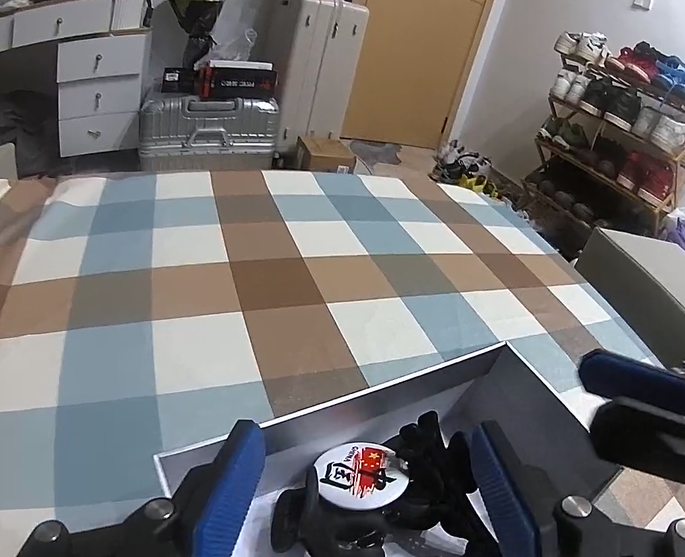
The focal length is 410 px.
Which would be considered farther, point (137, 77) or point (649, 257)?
point (137, 77)

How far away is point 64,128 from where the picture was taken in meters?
1.226

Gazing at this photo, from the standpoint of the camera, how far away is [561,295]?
0.402m

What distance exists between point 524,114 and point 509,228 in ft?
5.963

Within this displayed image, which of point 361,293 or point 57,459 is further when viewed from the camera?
point 361,293

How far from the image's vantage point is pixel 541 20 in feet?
5.587

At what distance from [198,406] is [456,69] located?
98.03 inches

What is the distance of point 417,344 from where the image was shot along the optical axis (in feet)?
0.950

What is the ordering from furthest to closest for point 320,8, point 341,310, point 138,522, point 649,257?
point 320,8 → point 649,257 → point 341,310 → point 138,522

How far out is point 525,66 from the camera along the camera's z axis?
1877 mm

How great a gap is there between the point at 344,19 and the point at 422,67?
2.975 ft

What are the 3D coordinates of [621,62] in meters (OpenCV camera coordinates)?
(1.009, -0.853, 1.101)

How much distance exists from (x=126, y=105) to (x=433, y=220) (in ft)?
4.488

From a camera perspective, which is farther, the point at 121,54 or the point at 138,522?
the point at 121,54

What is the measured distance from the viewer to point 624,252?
0.452 m

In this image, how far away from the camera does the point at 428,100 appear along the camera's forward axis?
7.375 feet

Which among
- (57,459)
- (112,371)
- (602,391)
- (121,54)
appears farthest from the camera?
(121,54)

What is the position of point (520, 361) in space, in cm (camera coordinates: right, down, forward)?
(9.4, 4.2, 19.8)

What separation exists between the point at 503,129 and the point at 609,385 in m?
2.307

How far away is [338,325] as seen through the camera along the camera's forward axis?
29.0 centimetres

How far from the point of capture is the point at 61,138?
48.97 inches

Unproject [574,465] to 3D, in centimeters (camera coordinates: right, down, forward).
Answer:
(11.8, 9.3, 16.7)

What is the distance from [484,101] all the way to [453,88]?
0.202 metres
